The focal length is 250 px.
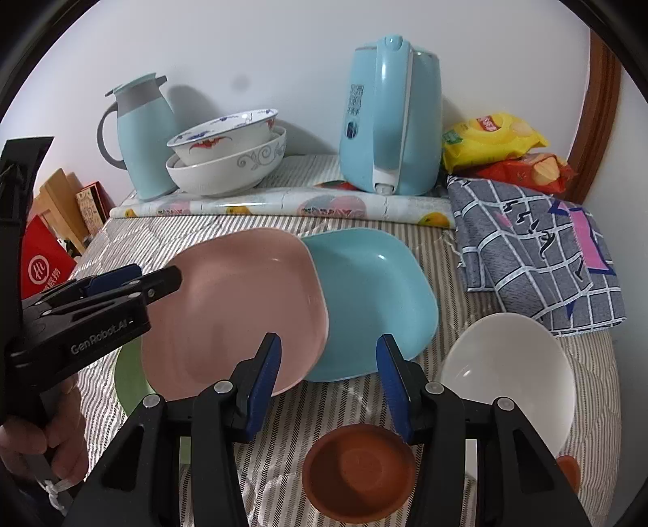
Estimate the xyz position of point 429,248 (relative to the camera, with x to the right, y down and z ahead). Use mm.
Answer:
(114, -32, 266)

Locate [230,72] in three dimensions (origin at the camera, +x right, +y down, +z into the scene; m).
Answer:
(-0.176, -0.364, 0.308)

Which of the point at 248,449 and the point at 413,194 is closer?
the point at 248,449

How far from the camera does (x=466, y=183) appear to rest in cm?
23.4

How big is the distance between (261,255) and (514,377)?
0.24 m

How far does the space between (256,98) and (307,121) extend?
0.11 m

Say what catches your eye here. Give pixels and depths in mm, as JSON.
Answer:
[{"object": "green plate", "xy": [130, 373], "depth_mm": 171}, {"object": "checked cloth", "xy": [535, 251], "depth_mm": 205}, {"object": "white bowl", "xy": [510, 373], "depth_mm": 154}, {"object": "small brown bowl", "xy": [361, 478], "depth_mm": 135}, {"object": "blue plate", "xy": [377, 300], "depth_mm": 224}, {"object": "pink plate", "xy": [235, 307], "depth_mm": 187}]

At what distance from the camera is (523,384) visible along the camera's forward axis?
147mm

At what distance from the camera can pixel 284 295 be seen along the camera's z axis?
0.19 metres

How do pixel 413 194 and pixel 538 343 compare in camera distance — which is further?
pixel 413 194

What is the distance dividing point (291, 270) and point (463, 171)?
0.30 metres

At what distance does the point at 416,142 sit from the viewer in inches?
9.87

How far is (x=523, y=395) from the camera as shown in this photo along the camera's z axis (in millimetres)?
146

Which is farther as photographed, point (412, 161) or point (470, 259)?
point (412, 161)

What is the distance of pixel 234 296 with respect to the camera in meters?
0.19

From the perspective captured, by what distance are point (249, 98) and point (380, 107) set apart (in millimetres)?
304

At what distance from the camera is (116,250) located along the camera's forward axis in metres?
0.30

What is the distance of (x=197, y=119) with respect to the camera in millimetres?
377
